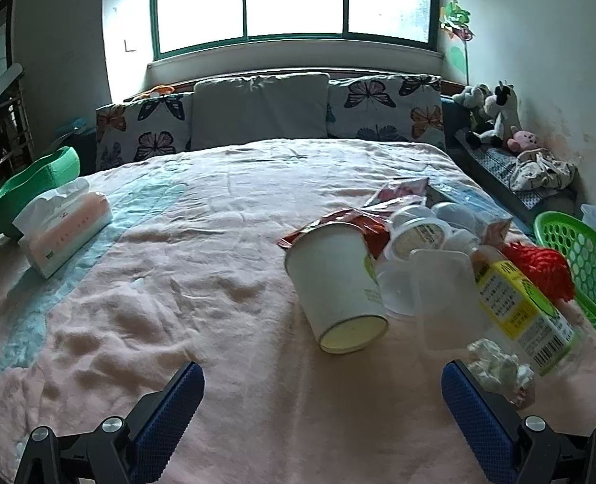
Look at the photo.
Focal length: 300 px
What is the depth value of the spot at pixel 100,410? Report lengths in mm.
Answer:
About 170 mm
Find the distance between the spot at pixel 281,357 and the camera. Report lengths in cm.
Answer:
About 21.4 cm
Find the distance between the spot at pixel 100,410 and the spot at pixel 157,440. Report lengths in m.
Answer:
About 0.175 m
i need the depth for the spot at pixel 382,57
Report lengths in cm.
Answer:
About 171.3 cm
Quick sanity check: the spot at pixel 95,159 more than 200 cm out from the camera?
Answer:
No
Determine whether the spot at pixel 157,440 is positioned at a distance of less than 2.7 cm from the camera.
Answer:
No
